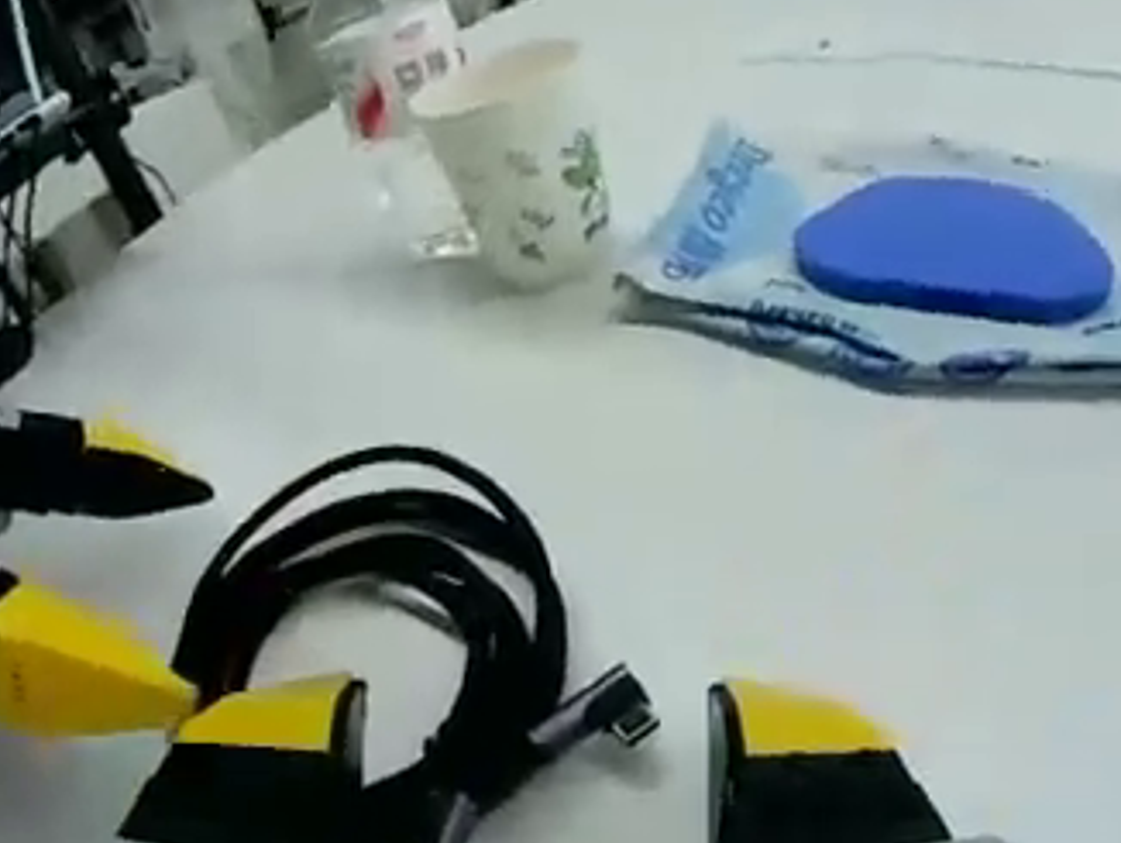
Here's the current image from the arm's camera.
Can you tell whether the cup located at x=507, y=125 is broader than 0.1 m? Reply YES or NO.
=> NO.
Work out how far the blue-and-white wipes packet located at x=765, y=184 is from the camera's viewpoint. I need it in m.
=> Roughly 0.268 m.
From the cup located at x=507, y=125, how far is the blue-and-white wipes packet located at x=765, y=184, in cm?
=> Roughly 10.6 cm.
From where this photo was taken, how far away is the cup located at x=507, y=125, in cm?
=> Roughly 23.1 cm.
